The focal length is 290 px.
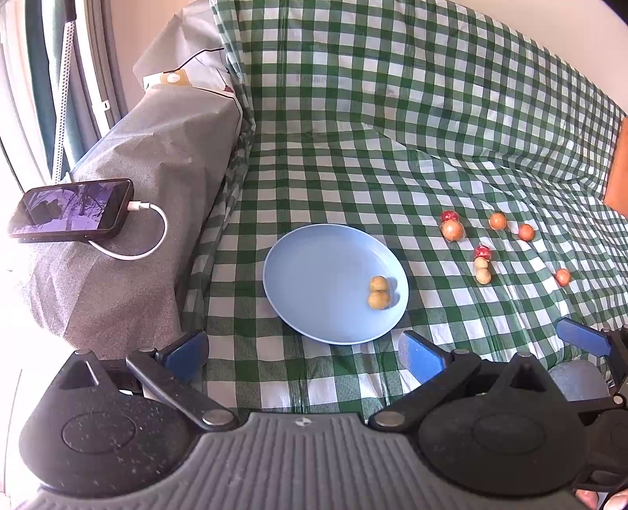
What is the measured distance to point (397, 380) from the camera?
1.055 ft

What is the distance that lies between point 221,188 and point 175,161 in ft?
0.51

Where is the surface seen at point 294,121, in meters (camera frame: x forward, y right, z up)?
(0.623, -0.028, 0.325)

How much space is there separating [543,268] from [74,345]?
721 millimetres

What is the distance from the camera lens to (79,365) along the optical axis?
0.07 metres

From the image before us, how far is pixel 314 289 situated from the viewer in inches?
15.23

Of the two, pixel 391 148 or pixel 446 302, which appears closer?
pixel 446 302

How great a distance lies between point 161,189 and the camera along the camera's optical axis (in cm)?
29.5

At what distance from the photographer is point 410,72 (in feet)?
1.82

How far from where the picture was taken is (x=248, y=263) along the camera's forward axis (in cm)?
41.0

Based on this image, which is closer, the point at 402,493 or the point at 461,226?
the point at 402,493

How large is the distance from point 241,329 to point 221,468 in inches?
12.11

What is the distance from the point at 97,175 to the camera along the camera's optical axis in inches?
10.22

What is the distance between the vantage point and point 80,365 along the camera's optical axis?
72 mm

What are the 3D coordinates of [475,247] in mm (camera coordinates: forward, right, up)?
(481, 317, 26)

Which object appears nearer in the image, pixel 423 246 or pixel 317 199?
pixel 423 246

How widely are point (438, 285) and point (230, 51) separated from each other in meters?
0.62

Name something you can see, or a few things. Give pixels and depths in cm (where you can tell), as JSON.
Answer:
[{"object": "white charging cable", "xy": [165, 227]}, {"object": "grey fabric-covered armrest", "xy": [157, 157], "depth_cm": 31.3}, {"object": "dark smartphone", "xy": [73, 214], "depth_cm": 21.3}]
